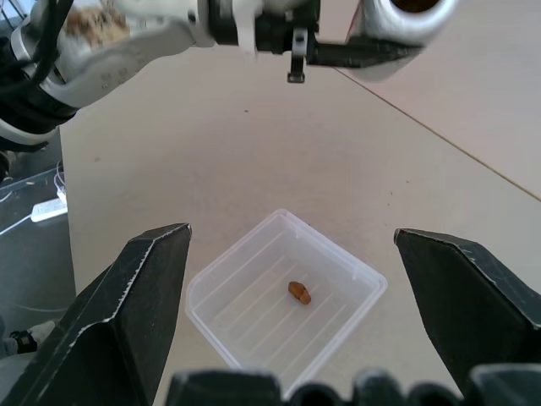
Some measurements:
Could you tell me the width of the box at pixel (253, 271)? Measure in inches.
4.6 in
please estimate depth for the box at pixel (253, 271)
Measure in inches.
11.0 in
